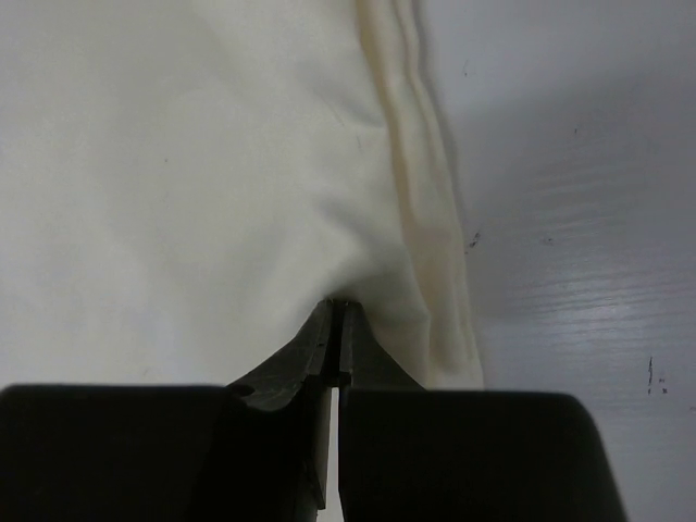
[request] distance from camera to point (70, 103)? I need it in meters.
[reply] About 0.145 meters
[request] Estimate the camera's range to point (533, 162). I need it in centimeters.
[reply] About 12.1 centimeters
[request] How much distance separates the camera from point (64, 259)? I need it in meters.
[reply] About 0.171 meters
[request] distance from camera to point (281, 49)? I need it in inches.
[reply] About 4.8 inches
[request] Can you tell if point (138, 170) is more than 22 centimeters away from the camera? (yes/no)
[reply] No
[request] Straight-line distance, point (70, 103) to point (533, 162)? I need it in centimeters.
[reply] About 15.3 centimeters
